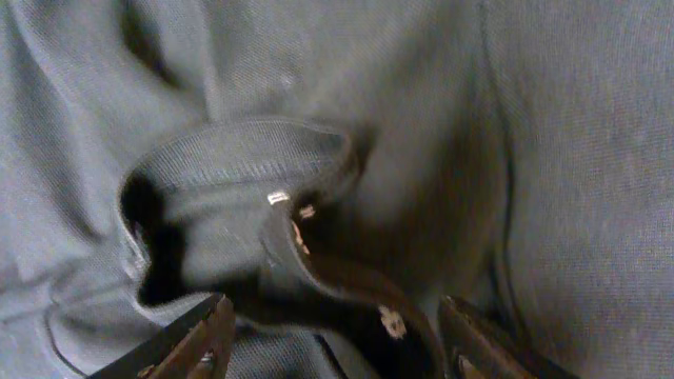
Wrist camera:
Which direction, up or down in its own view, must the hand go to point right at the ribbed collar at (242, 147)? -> up
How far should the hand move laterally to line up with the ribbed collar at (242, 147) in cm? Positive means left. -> 3.4
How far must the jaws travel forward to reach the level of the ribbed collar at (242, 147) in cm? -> 4.8
